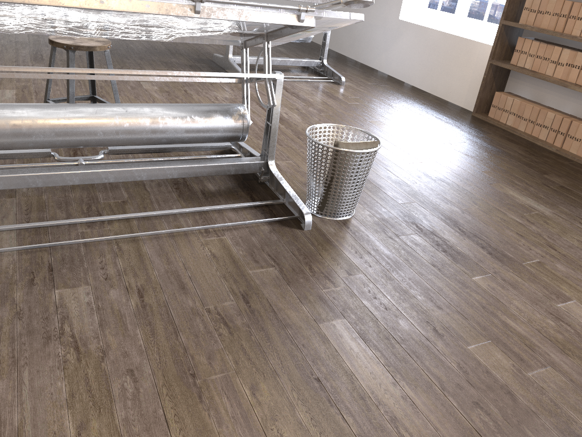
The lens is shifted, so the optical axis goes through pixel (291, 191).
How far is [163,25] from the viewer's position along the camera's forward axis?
2106 millimetres

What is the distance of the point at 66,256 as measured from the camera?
182 centimetres

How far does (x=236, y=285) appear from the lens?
1800mm

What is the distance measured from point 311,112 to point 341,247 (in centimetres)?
198

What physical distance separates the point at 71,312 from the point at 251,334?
562mm

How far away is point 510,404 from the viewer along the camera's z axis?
1472mm

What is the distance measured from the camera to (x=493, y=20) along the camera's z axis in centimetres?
886

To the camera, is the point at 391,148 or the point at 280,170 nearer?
the point at 280,170

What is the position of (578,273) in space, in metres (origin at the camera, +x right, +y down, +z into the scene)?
(1.27, 0.36, 2.22)

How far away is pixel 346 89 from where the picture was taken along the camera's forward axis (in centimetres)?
479

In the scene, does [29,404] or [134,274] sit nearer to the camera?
[29,404]

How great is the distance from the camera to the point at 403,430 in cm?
134

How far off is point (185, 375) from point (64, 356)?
34cm

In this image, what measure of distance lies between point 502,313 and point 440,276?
27cm

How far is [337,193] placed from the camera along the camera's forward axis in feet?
7.47

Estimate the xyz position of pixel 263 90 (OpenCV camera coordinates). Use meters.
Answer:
(-0.24, -0.88, 4.33)

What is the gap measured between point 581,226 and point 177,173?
6.96 feet

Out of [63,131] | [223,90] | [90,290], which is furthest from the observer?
[223,90]

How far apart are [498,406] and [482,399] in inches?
1.8

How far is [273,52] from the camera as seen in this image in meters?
6.00

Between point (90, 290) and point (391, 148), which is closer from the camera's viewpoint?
point (90, 290)

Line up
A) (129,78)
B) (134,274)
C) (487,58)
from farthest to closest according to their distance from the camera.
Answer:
1. (487,58)
2. (129,78)
3. (134,274)

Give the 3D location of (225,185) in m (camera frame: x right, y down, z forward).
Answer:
(-0.33, -0.03, 2.53)
